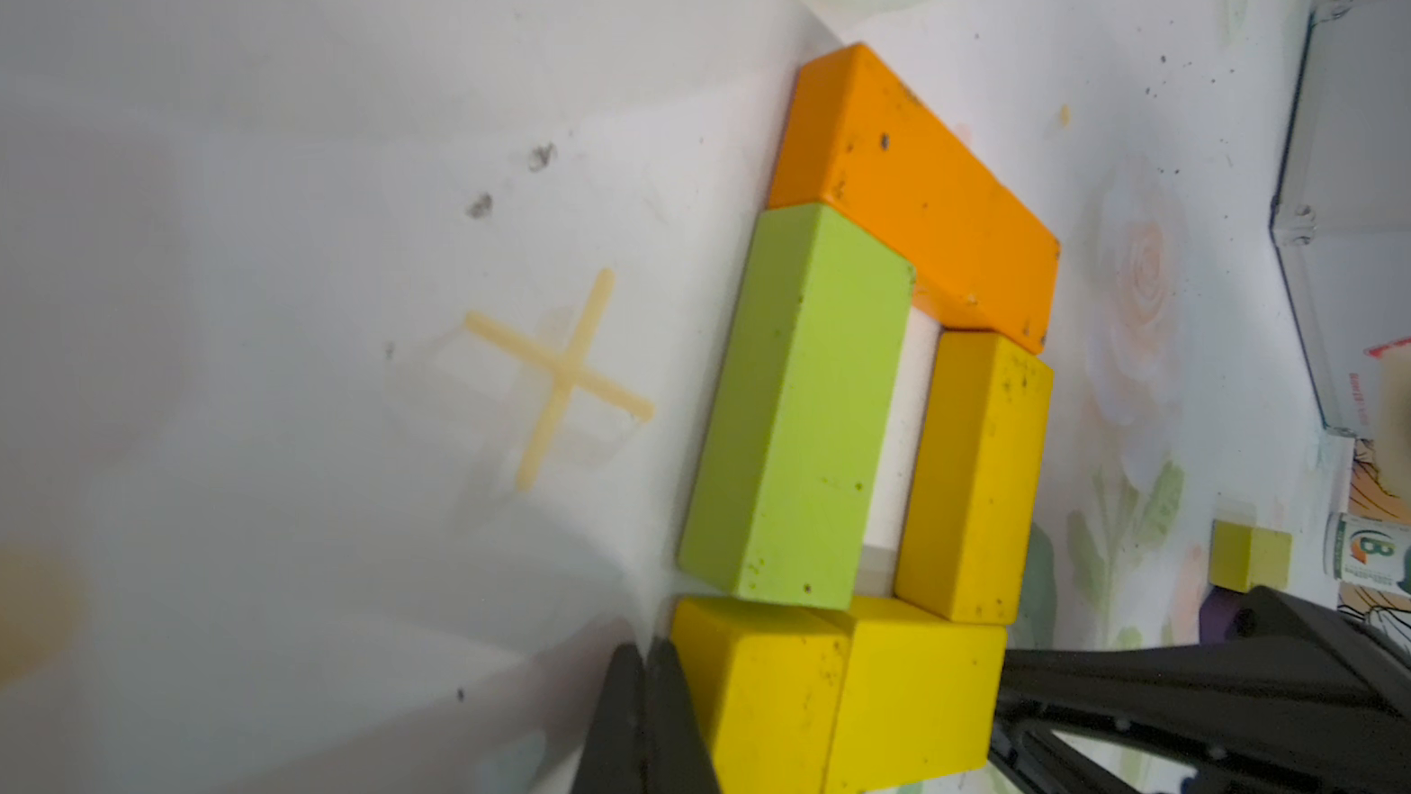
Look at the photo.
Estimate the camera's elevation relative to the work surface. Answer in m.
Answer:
Approx. 0.079 meters.
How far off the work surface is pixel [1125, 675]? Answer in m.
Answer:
Approx. 0.029 meters.
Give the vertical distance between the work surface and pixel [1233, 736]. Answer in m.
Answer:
Approx. 0.049 meters.
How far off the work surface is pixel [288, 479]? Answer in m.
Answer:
Approx. 0.000 meters.
